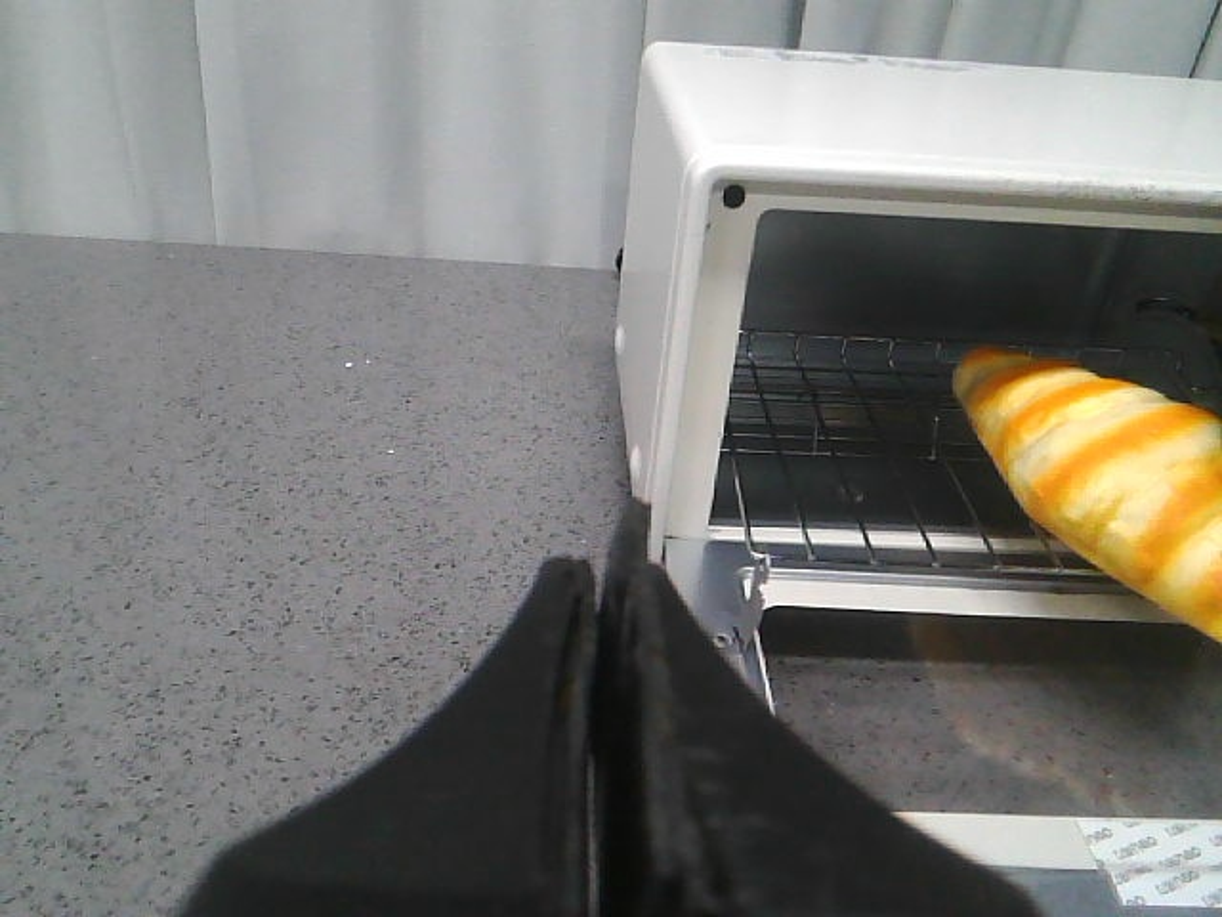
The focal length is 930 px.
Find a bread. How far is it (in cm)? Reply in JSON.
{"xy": [1114, 463], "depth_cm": 32.7}
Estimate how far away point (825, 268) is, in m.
0.52
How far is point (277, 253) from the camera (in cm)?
72.7
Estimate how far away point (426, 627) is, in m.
0.40
